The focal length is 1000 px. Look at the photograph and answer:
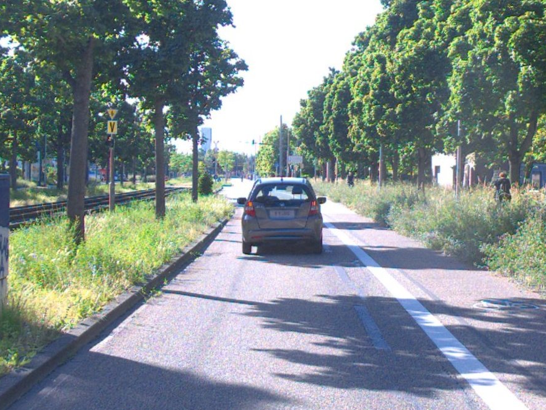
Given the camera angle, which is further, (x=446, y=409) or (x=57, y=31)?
(x=57, y=31)

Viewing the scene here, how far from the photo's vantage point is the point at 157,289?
547 inches

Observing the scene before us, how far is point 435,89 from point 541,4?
8.15 m

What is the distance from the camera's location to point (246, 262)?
61.9 feet

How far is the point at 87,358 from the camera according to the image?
8.72 m

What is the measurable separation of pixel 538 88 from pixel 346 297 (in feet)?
49.9

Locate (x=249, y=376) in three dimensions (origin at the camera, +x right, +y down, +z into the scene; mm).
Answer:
(-185, 1291, 7955)

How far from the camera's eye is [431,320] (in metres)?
11.0

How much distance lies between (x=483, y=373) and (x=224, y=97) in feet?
107

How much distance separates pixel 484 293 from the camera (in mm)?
13654

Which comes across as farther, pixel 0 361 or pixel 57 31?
pixel 57 31

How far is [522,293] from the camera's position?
13.5m

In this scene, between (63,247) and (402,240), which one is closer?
(63,247)

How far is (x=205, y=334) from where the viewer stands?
1014 centimetres

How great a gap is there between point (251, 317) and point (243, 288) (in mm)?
2972

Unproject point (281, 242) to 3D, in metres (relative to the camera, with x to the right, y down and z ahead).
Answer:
(0.18, 0.69, 19.67)

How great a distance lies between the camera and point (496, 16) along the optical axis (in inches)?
1069

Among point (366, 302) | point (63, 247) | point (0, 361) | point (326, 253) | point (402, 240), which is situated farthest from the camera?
point (402, 240)

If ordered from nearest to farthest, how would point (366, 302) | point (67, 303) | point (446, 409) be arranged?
point (446, 409)
point (67, 303)
point (366, 302)

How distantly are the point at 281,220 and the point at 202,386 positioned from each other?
12.1 meters

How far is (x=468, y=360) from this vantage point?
8.63 metres

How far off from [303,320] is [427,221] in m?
15.4

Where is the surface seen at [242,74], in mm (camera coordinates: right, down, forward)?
(-1227, -5104, 40945)
